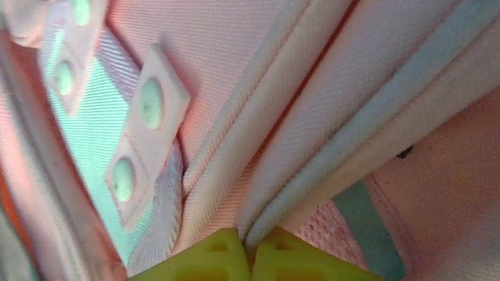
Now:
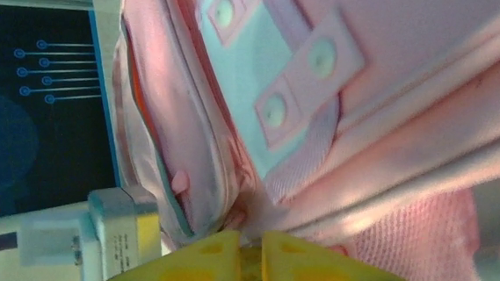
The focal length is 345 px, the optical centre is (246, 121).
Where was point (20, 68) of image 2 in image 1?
out of view
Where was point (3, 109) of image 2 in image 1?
out of view
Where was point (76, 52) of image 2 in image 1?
out of view
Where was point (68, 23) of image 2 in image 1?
out of view
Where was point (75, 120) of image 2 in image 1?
out of view
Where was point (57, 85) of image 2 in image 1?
out of view
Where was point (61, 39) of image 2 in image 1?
out of view
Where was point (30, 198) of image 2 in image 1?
out of view
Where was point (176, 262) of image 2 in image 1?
on the gripper
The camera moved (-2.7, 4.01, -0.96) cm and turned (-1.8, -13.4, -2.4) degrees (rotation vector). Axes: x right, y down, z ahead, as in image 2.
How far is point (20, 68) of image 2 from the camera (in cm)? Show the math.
Match in image 1: out of view, so can't triangulate
Estimated depth ≈ 64.6 cm
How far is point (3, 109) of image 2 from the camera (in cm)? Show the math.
Match in image 1: out of view, so can't triangulate
Estimated depth ≈ 62.1 cm
